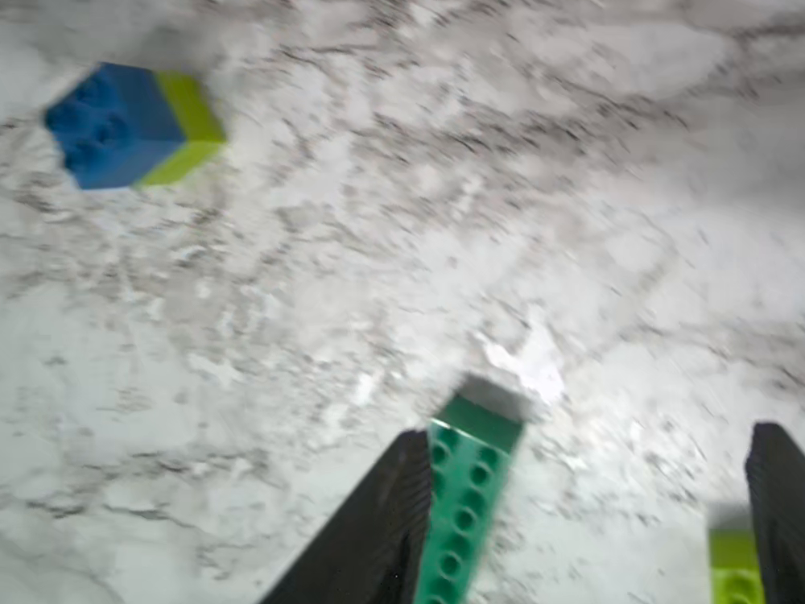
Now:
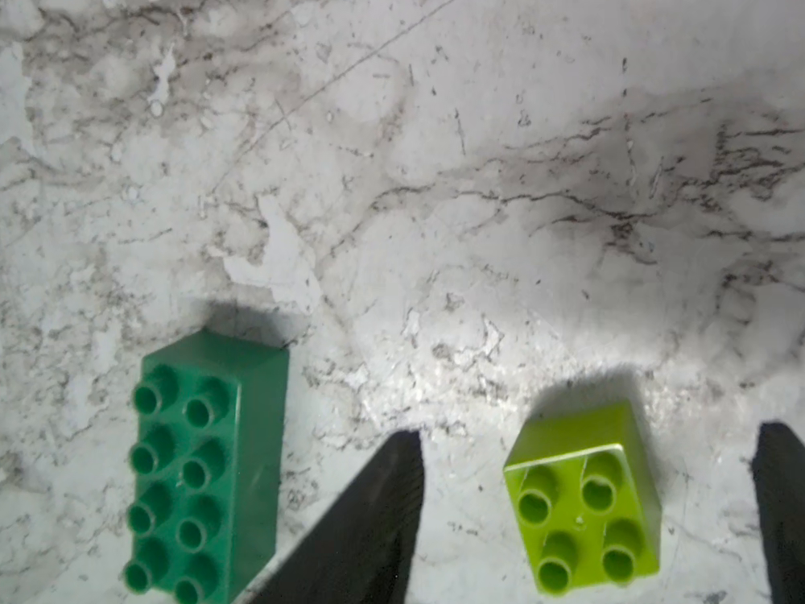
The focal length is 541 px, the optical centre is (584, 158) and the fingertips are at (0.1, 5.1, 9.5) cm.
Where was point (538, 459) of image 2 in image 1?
[735, 568]
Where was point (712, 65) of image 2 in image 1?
out of view
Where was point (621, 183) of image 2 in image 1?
out of view
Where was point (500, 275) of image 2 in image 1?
[712, 413]
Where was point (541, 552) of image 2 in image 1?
out of view
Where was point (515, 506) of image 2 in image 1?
[720, 603]
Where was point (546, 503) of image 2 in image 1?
out of view
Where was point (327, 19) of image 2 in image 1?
[615, 187]
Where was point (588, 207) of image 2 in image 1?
[795, 380]
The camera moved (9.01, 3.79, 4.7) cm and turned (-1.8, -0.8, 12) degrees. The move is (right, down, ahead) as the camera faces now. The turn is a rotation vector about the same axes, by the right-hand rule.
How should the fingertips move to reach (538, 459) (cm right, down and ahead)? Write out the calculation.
Match in image 1: (735, 568)
Lens distortion: small
Corrected for the turn = (735, 568) rotated by (1.8, 0.8, -12) degrees = (819, 504)
Shift in x = 819 - 538 = 281 px
Pixels from centre = 819 - 584 = 235 px
Depth = (focal length * move right - pixels from centre * move ahead) / shift = (541 * 9.01 - 235 * 4.7) / 281 = (4874.41 - 1104.5) / 281 = 3769.91 / 281 = 13.4 cm
Right of the camera ≈ -1.1 cm
Down from the camera ≈ 7.0 cm
Offset = (right, down, depth) - fingertips = (-1.1, 7.0, 13.4) - (0.1, 5.1, 9.5) = (-1.2, 1.9, 3.9) cm
Is that point where the fingertips would close? no
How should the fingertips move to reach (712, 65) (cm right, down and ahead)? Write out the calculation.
Match in image 1: out of view, so can't triangulate
Estimated depth ≈ 13.9 cm
Right of the camera ≈ 3.3 cm
Down from the camera ≈ -2.2 cm
Offset = (right, down, depth) - fingertips = (3.3, -2.2, 13.9) - (0.1, 5.1, 9.5) = (3.2, -7.3, 4.4) cm
Is that point where the fingertips would close? no
